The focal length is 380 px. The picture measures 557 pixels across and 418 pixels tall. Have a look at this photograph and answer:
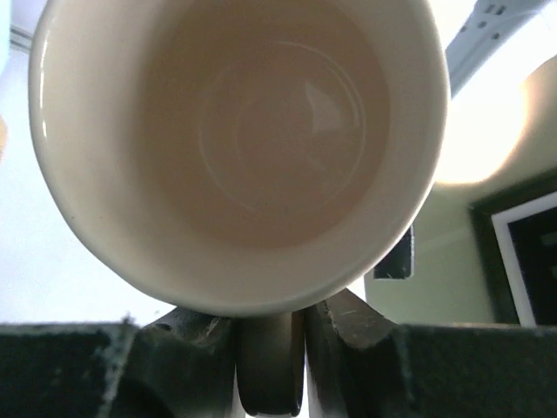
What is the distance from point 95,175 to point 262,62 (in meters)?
0.063

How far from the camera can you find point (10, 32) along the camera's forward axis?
2.378 ft

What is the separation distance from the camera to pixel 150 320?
0.694 meters

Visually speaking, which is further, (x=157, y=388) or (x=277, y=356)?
(x=277, y=356)

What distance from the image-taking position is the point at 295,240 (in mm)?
111

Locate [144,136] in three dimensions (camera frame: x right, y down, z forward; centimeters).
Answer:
(-3.9, -2.1, 10.9)

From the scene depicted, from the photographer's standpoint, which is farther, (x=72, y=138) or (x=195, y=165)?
(x=195, y=165)

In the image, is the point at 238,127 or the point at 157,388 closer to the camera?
the point at 157,388

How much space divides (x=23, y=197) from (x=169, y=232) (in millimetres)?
686

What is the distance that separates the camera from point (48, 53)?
7.7cm

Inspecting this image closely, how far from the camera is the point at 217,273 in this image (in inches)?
3.69

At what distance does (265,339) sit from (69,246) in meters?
0.679

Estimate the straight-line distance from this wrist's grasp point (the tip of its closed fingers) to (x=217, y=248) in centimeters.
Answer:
4.7

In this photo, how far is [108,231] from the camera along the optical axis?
0.085m

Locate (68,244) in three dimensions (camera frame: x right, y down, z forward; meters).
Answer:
(-0.375, 0.063, 0.661)

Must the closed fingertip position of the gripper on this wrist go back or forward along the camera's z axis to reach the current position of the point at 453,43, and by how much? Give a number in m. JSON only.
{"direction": "forward", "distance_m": 0.154}

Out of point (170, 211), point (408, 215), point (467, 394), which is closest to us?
point (467, 394)

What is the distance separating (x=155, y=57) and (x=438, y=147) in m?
0.079

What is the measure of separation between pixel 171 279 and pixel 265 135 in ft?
0.201

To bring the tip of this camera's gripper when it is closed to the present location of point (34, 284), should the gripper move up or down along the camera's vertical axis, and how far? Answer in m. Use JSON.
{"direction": "down", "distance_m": 0.106}

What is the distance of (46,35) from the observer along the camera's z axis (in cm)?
7.6

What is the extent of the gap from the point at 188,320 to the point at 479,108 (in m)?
0.310

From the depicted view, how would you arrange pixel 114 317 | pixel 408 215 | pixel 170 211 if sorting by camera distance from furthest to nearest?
1. pixel 114 317
2. pixel 170 211
3. pixel 408 215

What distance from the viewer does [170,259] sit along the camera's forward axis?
9.2cm

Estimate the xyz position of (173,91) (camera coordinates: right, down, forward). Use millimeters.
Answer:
(-32, -36, 114)

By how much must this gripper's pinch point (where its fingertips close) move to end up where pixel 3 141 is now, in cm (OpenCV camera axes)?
(-27.4, -8.5, 22.0)

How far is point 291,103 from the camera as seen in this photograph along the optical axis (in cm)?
12.3
